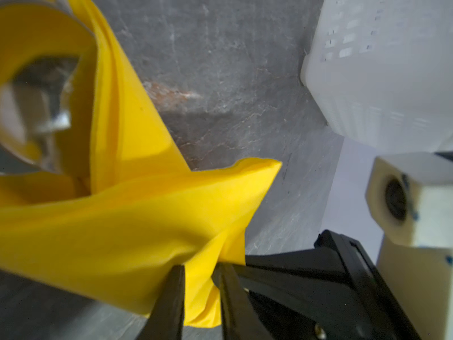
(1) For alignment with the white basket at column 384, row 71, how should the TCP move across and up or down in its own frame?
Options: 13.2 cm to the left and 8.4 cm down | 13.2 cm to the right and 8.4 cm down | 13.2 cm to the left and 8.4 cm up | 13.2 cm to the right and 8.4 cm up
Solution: 13.2 cm to the right and 8.4 cm up
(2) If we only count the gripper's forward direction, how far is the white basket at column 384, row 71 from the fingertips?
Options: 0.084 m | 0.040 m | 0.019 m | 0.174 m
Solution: 0.084 m
